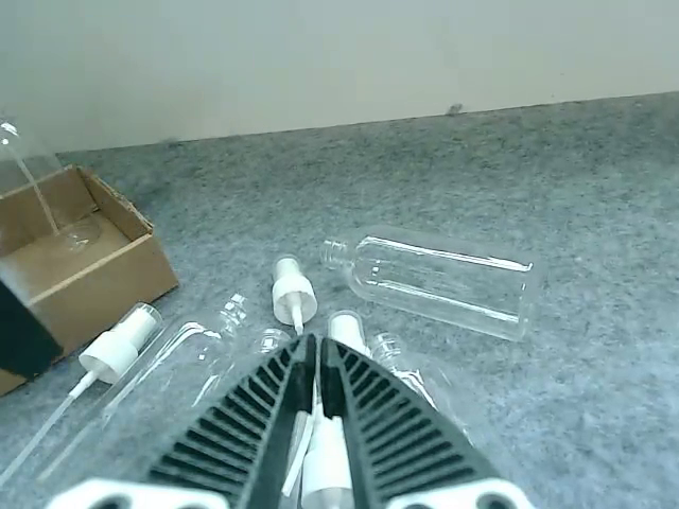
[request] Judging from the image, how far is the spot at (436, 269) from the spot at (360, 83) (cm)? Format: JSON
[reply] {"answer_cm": 21.4}
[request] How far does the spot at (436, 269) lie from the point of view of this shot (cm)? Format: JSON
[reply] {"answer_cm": 26.7}
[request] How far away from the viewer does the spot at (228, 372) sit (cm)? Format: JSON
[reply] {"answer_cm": 24.2}
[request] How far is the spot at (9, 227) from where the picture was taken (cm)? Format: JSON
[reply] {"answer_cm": 34.9}
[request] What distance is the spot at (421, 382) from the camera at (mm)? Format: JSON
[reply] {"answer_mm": 219}
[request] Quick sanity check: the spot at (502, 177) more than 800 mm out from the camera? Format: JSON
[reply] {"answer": false}
